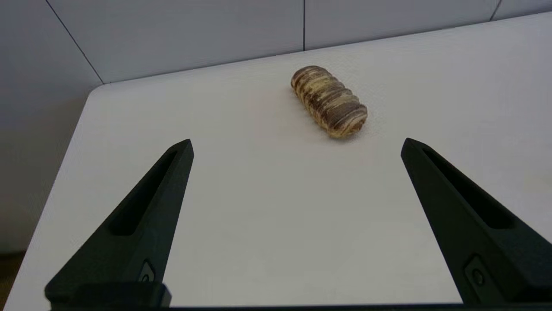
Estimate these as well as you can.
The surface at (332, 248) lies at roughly 31.6 centimetres from the camera.
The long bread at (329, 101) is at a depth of 40.7 centimetres.
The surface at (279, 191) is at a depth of 36.6 centimetres.
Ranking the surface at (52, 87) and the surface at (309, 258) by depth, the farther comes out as the surface at (52, 87).
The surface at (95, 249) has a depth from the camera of 6.9 centimetres.
